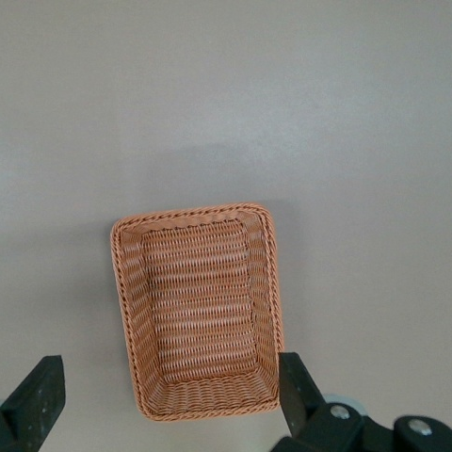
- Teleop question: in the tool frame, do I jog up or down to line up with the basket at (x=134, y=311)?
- down
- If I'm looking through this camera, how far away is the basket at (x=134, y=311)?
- 57.4 cm
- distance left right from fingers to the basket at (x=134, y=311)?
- 8.3 cm left
